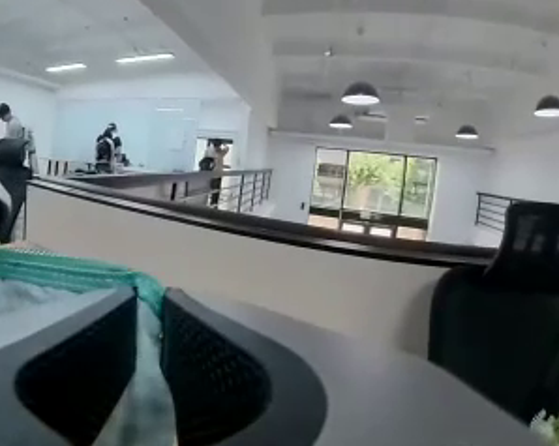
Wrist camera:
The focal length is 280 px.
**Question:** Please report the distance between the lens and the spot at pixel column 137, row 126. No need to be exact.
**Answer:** 492cm

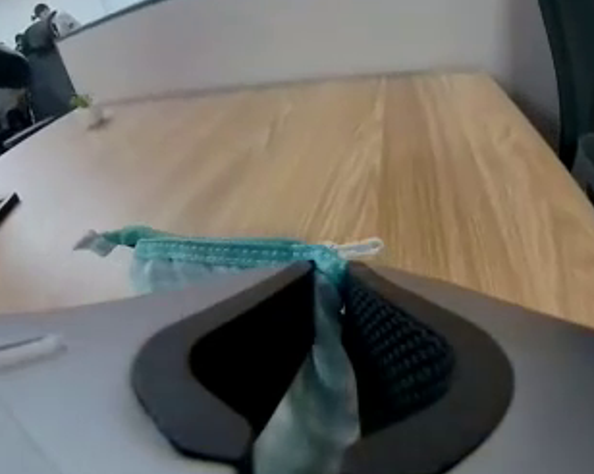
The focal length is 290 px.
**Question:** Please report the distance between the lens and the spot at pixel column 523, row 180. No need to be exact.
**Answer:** 23cm

